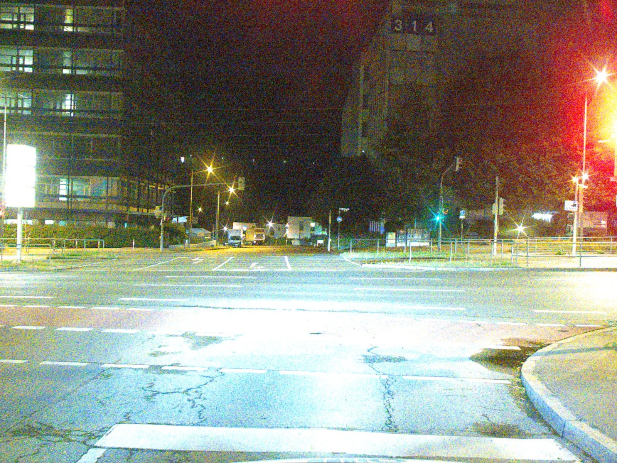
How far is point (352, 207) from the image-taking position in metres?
58.0

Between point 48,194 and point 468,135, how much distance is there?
129 feet

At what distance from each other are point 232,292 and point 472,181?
1649 inches

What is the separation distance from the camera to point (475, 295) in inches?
612

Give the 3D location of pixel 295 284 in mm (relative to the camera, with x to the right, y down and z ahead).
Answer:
(-360, 1446, 17997)

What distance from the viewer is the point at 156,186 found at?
72849 mm

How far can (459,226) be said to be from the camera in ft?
192

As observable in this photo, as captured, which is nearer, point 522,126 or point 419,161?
point 522,126

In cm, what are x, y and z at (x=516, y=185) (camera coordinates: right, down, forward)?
(2100, -446, 6212)

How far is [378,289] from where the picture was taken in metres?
16.6

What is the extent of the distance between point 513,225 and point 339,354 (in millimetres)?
55735

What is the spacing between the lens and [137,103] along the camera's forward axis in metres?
64.2

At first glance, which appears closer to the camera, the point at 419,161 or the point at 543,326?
the point at 543,326

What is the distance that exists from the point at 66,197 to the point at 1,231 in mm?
6623

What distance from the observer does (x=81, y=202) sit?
195 ft

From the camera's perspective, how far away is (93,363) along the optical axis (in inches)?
283

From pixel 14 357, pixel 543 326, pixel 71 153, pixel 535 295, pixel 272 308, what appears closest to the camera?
pixel 14 357

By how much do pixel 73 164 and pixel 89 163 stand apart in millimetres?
1451

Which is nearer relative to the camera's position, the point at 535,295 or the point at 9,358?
the point at 9,358

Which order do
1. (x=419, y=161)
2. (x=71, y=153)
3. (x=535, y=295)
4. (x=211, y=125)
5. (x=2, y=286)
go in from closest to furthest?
(x=535, y=295)
(x=2, y=286)
(x=211, y=125)
(x=71, y=153)
(x=419, y=161)

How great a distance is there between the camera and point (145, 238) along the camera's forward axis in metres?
56.3

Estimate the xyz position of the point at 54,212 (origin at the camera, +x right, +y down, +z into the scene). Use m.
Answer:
(-24.04, -1.71, 59.59)

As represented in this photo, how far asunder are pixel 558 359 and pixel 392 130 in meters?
46.1
